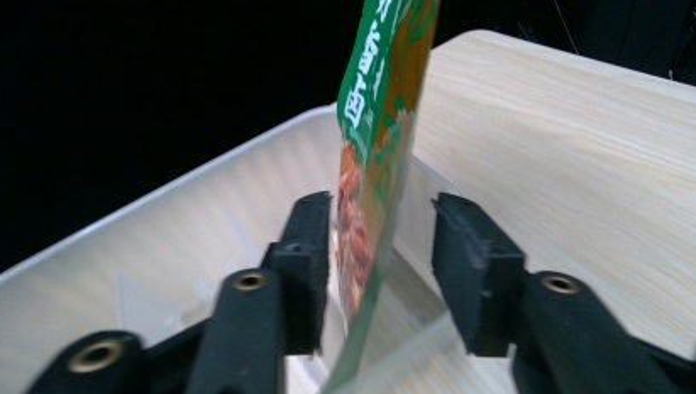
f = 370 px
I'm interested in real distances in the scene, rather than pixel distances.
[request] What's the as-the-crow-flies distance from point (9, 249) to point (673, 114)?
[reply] 100.0 centimeters
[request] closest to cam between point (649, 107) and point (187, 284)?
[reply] point (187, 284)
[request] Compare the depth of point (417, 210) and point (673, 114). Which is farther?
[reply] point (673, 114)
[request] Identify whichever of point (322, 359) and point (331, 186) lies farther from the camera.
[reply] point (331, 186)
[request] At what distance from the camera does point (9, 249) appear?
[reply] 69.4 centimeters
